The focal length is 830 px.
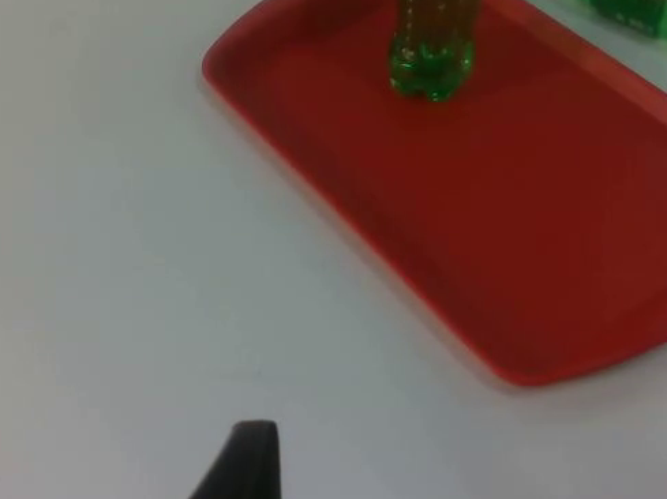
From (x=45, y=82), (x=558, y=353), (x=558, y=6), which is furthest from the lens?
(x=558, y=6)

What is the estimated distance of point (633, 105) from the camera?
61.3cm

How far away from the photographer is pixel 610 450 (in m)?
0.435

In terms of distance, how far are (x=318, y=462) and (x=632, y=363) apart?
0.184 meters

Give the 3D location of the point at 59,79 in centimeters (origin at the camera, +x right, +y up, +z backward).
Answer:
(-20.2, 12.5, -61.4)

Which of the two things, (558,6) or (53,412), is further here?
(558,6)

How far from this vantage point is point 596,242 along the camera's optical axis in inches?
20.69

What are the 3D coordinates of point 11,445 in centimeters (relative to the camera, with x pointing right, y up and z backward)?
(-16.3, -9.9, -42.1)

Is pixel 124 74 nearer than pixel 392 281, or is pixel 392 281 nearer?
pixel 392 281

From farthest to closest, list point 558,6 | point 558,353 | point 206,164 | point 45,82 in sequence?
1. point 558,6
2. point 45,82
3. point 206,164
4. point 558,353

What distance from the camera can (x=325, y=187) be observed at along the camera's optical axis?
54.0cm

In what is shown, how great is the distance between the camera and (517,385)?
0.450 metres

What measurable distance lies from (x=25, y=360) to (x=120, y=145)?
17.7 cm

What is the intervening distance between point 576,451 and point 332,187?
21.9cm

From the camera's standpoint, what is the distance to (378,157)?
0.569m

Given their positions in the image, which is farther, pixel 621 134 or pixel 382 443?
pixel 621 134

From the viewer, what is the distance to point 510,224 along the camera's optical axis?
1.749ft

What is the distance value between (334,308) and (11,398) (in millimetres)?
182

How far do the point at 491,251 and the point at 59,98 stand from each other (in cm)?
32.5

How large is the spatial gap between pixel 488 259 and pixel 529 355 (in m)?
0.070

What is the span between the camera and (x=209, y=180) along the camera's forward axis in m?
0.550

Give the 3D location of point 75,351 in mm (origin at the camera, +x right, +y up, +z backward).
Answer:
(-143, -56, -460)

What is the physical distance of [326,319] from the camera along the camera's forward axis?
48.0 cm
